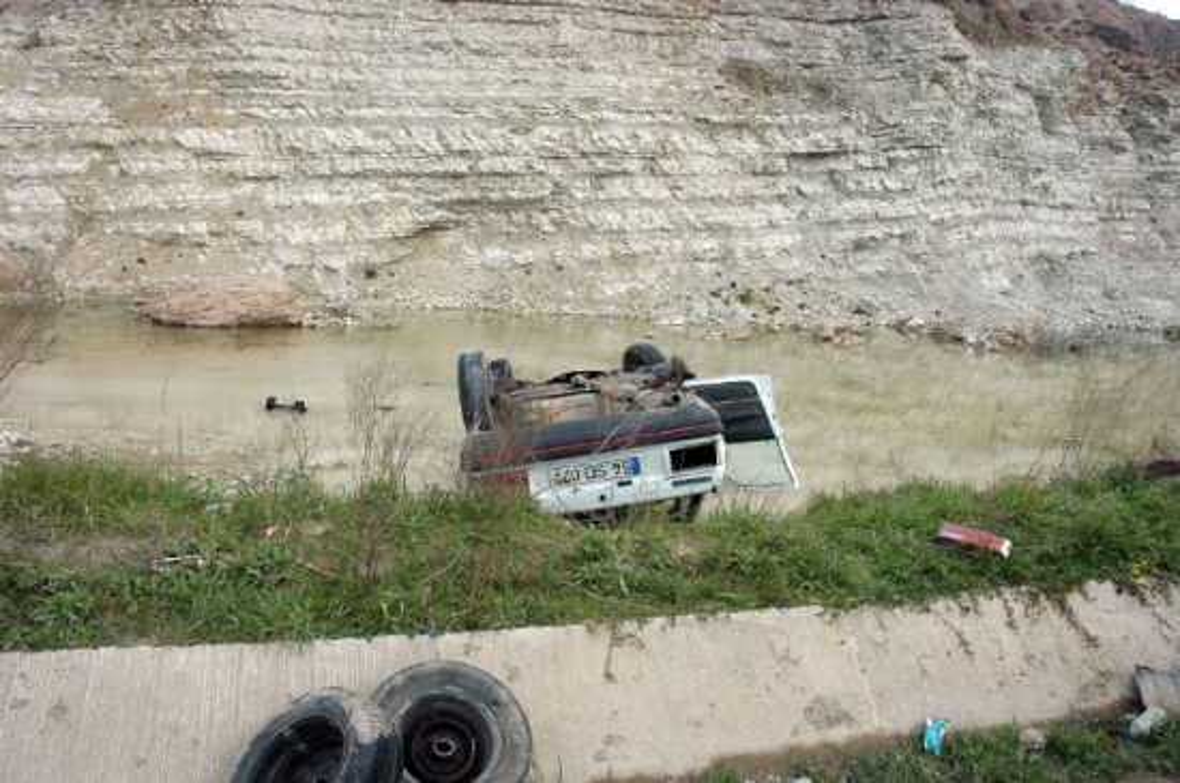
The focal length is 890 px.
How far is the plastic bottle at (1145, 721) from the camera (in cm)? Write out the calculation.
Opposite edges: (1126, 734), (1166, 710)
Physical size ≈ 23.3 cm
Apparent size = √((1166 - 1126)² + (734 - 710)²) = 47 px
Depth = focal length × physical size / apparent size = 890 × 23.3 / 47 = 441.2 cm
